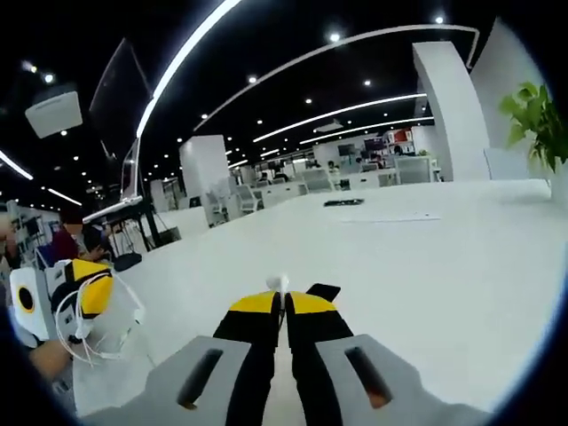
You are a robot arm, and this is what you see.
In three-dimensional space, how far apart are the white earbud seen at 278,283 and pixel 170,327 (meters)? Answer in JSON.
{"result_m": 0.156}

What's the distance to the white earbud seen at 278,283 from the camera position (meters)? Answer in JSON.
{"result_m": 0.123}

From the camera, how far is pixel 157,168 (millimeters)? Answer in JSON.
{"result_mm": 4692}

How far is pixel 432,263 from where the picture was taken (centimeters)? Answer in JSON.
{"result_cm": 17.6}

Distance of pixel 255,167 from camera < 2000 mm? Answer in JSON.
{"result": false}

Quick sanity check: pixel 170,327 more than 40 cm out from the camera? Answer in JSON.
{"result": false}

